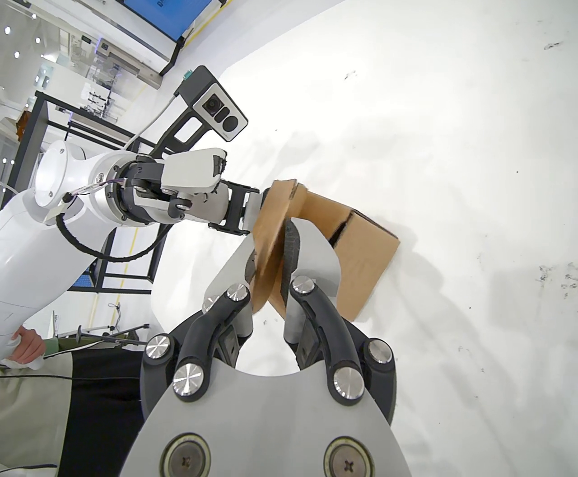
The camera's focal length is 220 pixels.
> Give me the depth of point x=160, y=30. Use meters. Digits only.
2.516
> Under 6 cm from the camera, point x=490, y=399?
Nope.
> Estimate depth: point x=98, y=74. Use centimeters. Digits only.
287.5
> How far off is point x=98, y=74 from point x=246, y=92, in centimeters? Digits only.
399.2
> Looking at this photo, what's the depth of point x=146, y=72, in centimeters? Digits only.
282.2
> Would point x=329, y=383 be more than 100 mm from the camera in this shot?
Nope.
